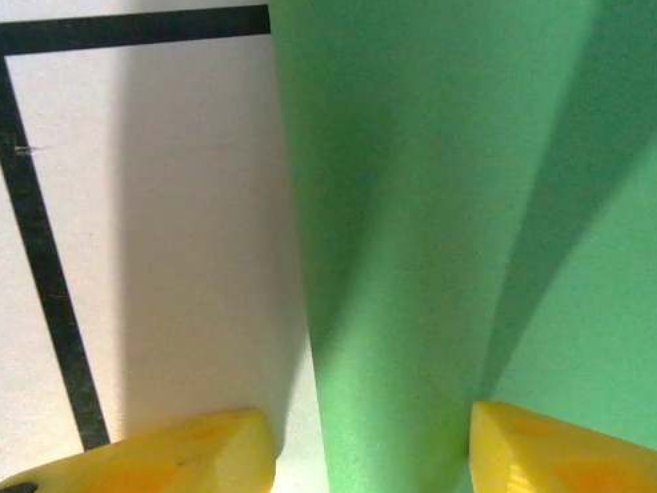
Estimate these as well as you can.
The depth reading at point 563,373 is 103 mm.
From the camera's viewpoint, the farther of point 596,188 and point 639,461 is point 596,188.
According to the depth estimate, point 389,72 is 77 mm from the camera.
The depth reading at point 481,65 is 80 mm.
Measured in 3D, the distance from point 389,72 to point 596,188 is 45 mm.
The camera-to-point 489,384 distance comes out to 98 mm.
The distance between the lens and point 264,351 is 88 mm.
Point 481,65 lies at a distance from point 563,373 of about 62 mm.
